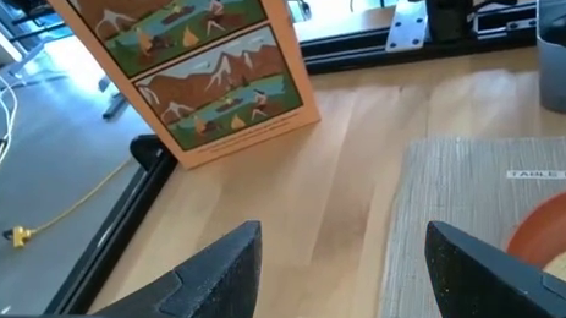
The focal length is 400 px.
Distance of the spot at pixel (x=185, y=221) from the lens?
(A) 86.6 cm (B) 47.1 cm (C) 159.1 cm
(B) 47.1 cm

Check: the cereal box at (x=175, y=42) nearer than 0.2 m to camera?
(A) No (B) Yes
(A) No

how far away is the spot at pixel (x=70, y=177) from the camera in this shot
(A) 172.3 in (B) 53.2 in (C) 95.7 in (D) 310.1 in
(C) 95.7 in

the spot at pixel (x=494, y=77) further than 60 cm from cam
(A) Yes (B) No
(B) No

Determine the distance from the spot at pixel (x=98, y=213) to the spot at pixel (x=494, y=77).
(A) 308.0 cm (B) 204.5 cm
(B) 204.5 cm

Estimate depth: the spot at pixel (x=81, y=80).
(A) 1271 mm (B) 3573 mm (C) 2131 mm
(B) 3573 mm

